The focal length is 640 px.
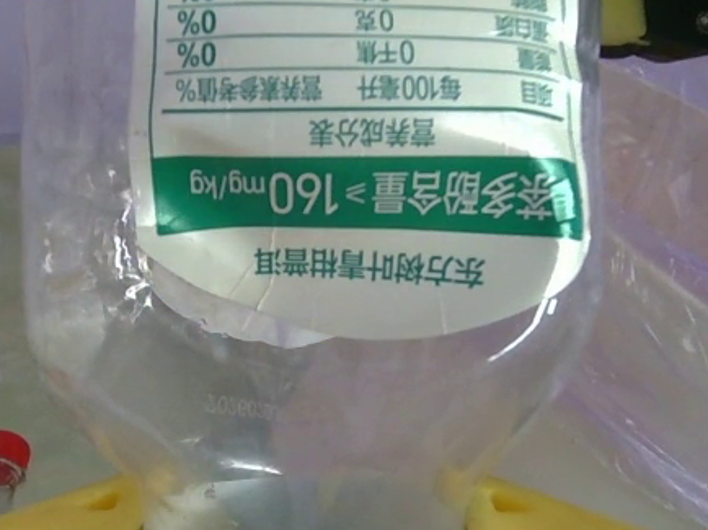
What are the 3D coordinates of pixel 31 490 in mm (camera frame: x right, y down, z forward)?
(-180, 126, 342)

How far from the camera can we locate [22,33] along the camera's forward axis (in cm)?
53.9

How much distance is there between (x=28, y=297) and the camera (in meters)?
0.421

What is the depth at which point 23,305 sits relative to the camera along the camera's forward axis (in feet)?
1.415

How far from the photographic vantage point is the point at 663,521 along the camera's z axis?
0.547 metres

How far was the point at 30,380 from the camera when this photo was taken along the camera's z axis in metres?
0.391

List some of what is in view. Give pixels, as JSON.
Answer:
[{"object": "clear bottle", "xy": [312, 201]}, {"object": "green-labelled bottle", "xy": [345, 119]}]

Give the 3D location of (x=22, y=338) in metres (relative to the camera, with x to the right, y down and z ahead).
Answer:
(-0.223, 0.049, 0.411)

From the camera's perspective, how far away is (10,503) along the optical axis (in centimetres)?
32.6

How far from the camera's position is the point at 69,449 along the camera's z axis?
1.213 ft

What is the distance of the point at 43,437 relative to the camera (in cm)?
36.7
